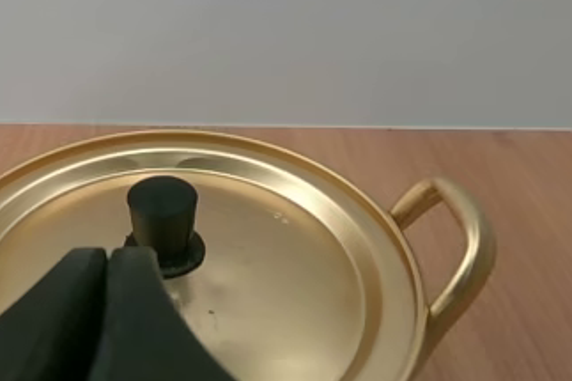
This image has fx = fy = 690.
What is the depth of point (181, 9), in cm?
40.5
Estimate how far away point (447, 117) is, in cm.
44.3
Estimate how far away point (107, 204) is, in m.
0.267
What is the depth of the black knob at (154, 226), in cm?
22.3
